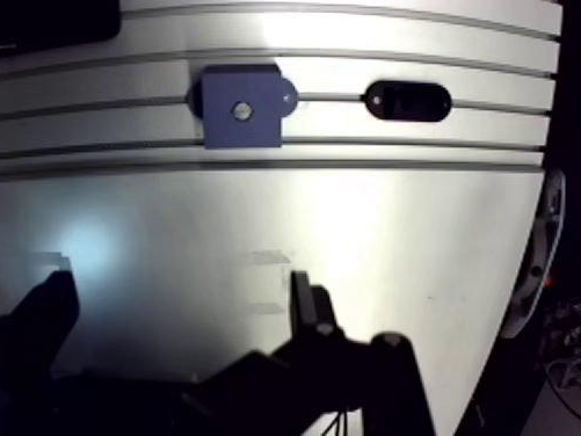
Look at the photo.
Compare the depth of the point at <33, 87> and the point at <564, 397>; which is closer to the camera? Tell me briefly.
Pretty sure it's the point at <33, 87>.
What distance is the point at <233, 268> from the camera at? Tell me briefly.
Estimated at 55.3 cm.
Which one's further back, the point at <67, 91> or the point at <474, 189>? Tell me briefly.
The point at <474, 189>, I'd say.
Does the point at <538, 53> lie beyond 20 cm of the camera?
yep
